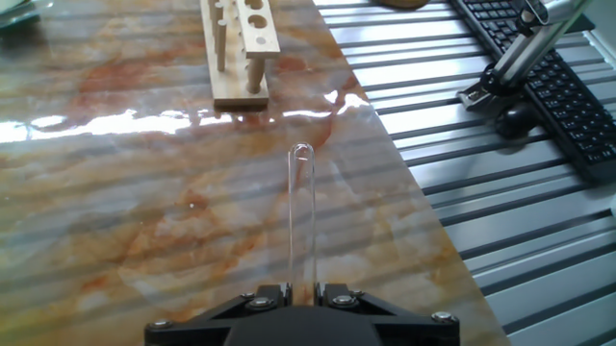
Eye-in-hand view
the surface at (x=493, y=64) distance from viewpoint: 58.3 centimetres.
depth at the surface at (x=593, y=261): 49.2 centimetres.
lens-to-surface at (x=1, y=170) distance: 40.3 centimetres.
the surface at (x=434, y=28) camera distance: 66.9 centimetres.
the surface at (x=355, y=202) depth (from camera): 46.5 centimetres.
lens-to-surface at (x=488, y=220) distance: 49.1 centimetres.
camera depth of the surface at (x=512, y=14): 70.0 centimetres.
